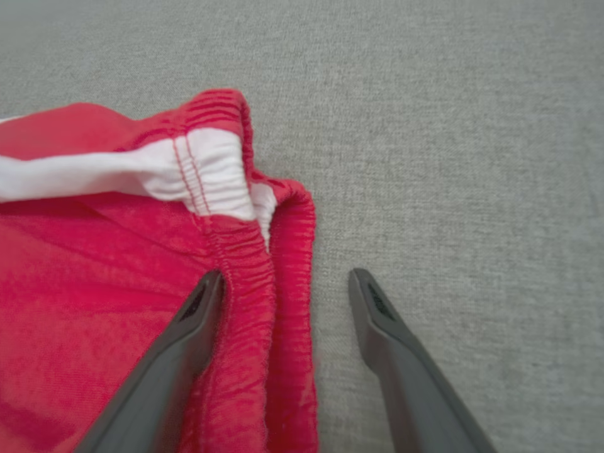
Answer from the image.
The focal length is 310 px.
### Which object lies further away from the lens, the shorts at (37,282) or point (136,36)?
point (136,36)

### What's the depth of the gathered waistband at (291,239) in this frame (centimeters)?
9.8 centimeters

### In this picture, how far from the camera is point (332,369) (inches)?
3.3 inches

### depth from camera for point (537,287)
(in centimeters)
8.7 centimeters

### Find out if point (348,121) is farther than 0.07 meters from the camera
yes

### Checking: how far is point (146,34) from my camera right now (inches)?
7.2 inches

